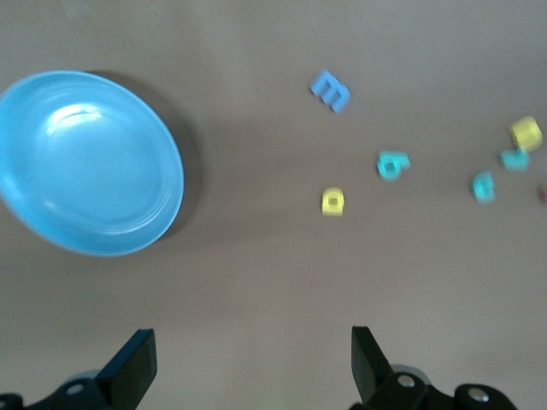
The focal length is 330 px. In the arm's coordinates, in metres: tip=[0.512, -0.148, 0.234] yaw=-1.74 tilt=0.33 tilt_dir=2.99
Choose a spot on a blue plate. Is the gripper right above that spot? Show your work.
Blue plate: pixel (86, 163)
Where the gripper would land: (264, 181)
Error right in the image ~ -0.193 m
Error up in the image ~ 0.028 m
Image right, in the arm's axes = (cos(yaw), sin(yaw)) = (cos(-1.74), sin(-1.74)) = (-0.168, -0.986)
Image up, in the arm's axes = (-sin(yaw), cos(yaw)) = (0.986, -0.168)
Move = error right * image right + error up * image up = -0.193 * (-0.168, -0.986) + 0.028 * (0.986, -0.168) = (0.060, 0.186) m
New position = tip + move = (0.512, -0.148) + (0.060, 0.186) = (0.572, 0.038) m
Length of the move = sqrt(0.060**2 + 0.186**2) = 0.195 m
Lined up (within 0.02 m)? 0.195 >= 0.02, so no
